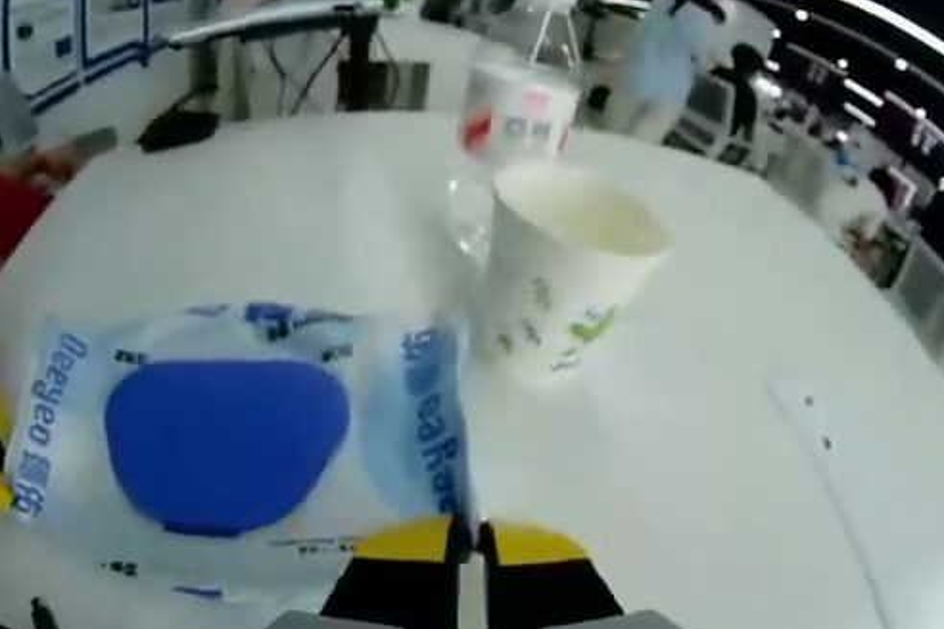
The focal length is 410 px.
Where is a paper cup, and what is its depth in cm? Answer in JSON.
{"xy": [534, 286], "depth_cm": 14.4}
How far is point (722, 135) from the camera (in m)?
1.83
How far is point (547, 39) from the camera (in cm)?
15.5
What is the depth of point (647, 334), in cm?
22.3
